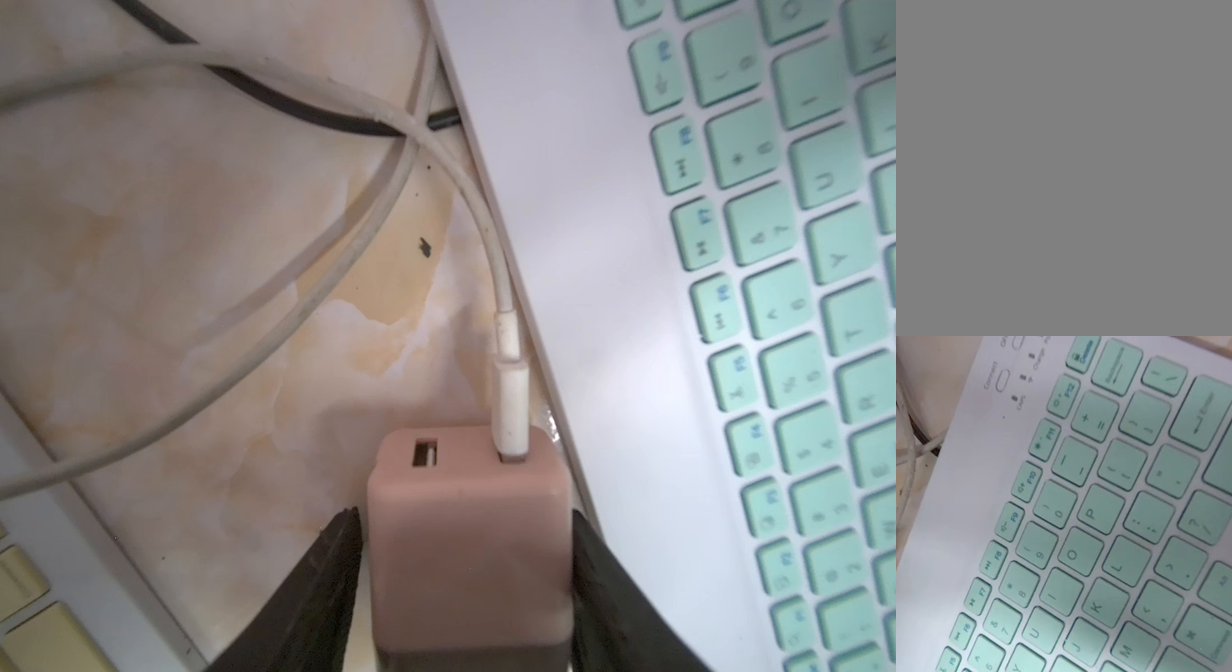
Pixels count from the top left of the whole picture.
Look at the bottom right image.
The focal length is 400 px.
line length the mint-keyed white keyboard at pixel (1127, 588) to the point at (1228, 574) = 1.4 inches
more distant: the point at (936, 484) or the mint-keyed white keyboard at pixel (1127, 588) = the point at (936, 484)
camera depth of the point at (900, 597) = 7.1 inches
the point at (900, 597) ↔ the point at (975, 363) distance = 4.1 inches
